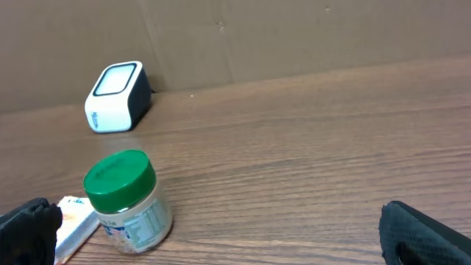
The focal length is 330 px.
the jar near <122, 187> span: 0.099 metres
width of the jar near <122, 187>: 0.061 metres
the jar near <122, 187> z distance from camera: 0.291 metres
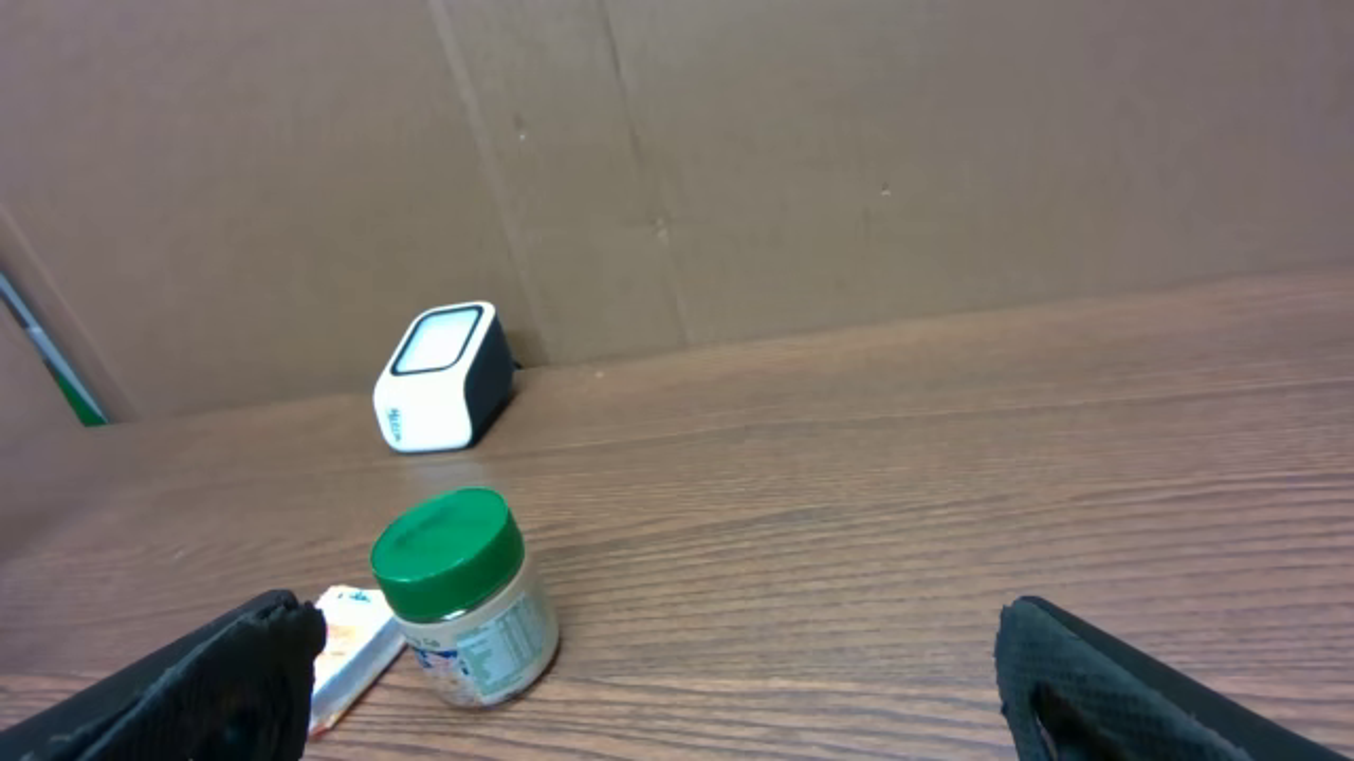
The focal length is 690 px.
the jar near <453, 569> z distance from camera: 0.291 metres
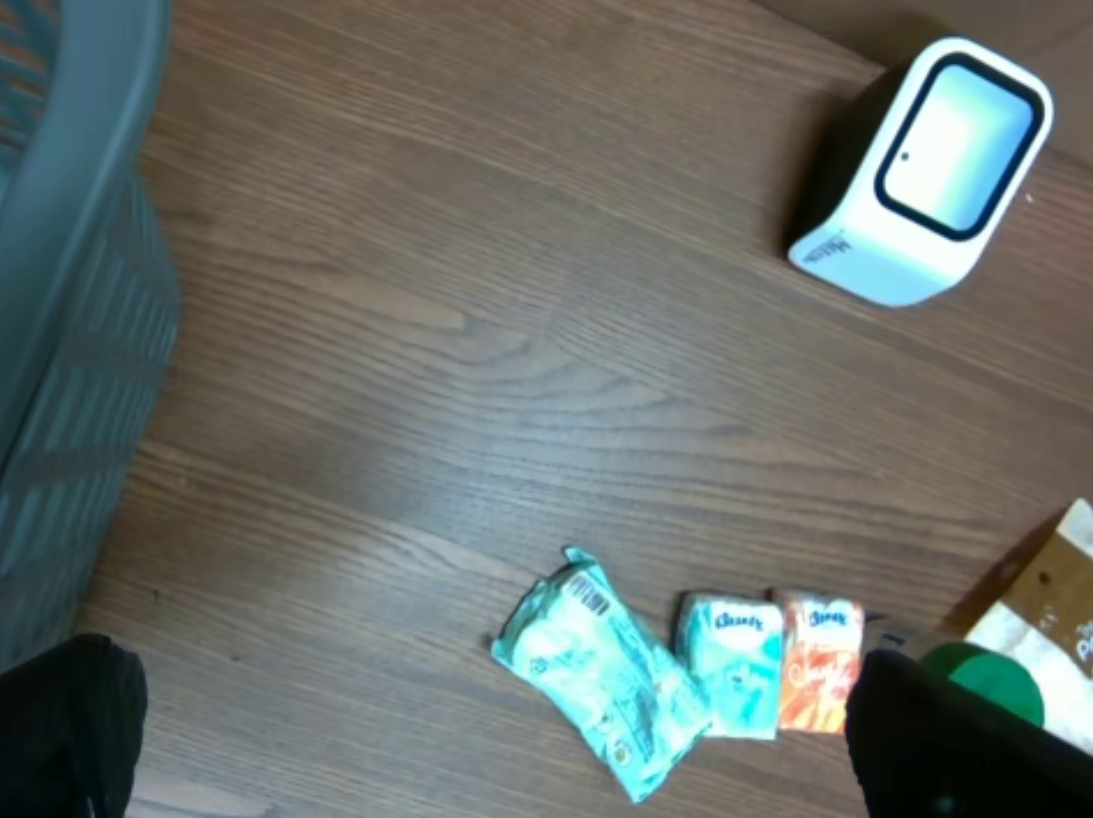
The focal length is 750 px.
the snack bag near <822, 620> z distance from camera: 0.429 metres
